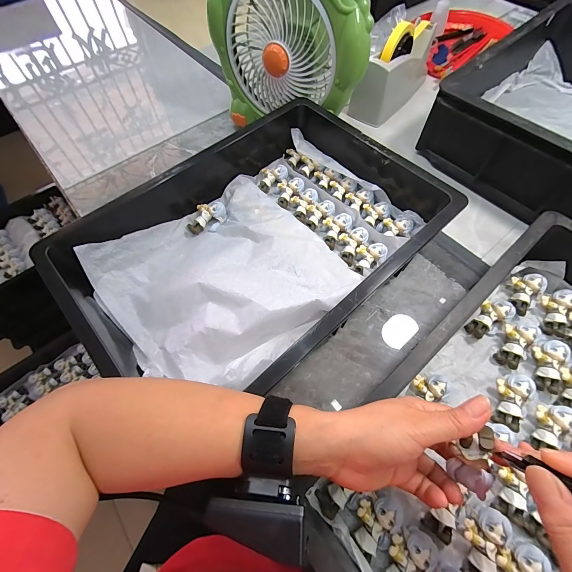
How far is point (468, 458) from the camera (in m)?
0.208
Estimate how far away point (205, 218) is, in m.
0.447
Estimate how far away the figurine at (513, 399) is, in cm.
33.3
